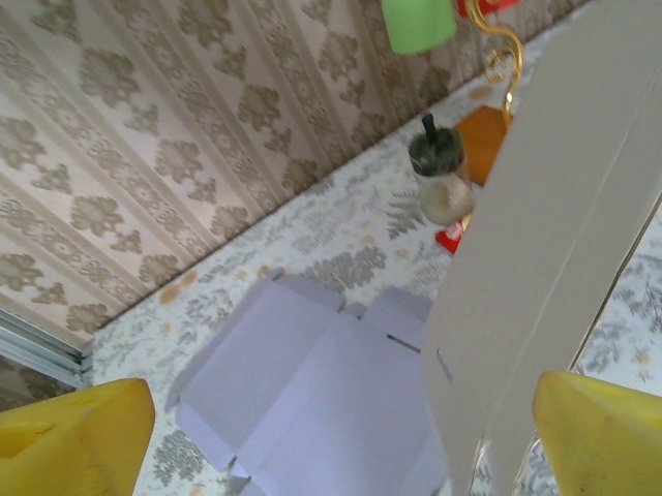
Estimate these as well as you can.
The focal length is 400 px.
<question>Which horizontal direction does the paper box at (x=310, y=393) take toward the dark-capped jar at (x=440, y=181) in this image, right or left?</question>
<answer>Right.</answer>
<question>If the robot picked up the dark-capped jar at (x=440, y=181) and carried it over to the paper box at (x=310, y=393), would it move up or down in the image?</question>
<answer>Down.</answer>
